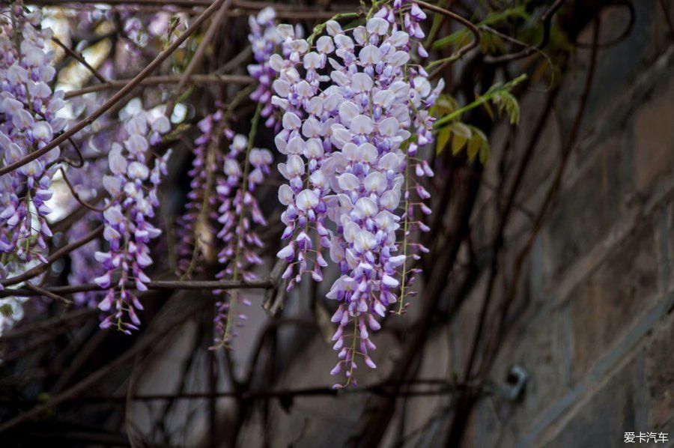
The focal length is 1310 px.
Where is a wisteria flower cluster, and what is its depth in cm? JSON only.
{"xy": [226, 213], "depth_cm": 119.2}
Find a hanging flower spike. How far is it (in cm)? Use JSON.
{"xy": [130, 220], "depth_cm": 105.3}
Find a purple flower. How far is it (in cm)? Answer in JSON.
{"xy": [353, 166], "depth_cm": 97.3}
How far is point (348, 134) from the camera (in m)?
0.974
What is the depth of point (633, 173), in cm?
126.2
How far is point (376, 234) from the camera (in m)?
0.954
